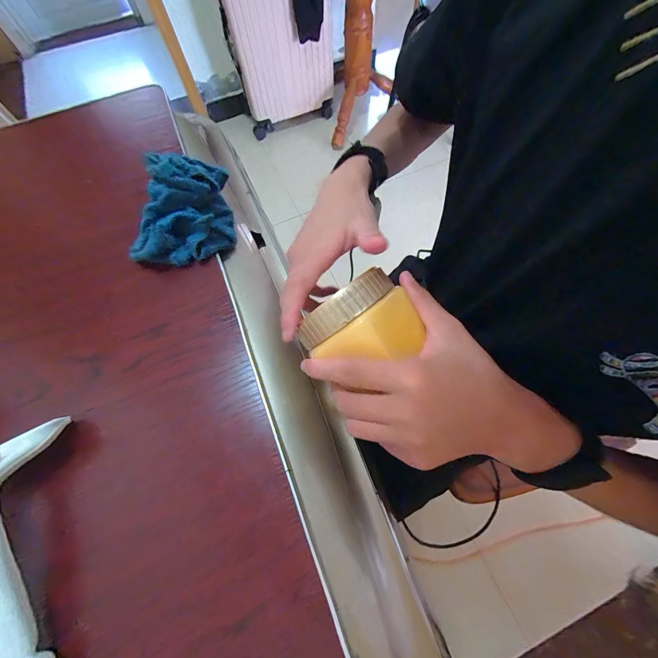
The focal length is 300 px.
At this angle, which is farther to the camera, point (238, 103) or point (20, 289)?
point (238, 103)

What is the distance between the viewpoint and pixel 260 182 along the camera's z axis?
189.2cm

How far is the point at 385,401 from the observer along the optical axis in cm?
19.6

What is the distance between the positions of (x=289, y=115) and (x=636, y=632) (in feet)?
7.832

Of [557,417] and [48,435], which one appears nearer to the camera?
[557,417]

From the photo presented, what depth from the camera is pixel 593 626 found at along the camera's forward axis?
2.850 feet

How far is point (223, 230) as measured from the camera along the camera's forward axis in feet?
1.126

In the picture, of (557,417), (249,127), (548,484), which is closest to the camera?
(557,417)

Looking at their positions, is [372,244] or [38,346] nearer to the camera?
[372,244]

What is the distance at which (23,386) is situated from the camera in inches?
11.08

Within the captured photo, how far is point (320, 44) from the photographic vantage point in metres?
1.314

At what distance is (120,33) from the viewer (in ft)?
6.121

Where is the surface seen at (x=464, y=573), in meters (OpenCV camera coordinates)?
(0.391, 0.705, 0.853)

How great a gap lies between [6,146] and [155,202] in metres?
0.390

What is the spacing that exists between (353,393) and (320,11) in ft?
5.524

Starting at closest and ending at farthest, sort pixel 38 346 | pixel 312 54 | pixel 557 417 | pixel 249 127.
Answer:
1. pixel 557 417
2. pixel 38 346
3. pixel 312 54
4. pixel 249 127

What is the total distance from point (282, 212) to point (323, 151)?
503 mm

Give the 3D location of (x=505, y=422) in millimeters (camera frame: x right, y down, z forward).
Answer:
(120, 64, 201)

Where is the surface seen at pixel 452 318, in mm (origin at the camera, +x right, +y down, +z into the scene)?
(93, -8, 223)

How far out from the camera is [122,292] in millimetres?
323

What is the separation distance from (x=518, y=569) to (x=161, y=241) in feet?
4.043

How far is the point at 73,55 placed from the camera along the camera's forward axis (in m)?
1.830

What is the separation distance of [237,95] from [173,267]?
1.778 meters
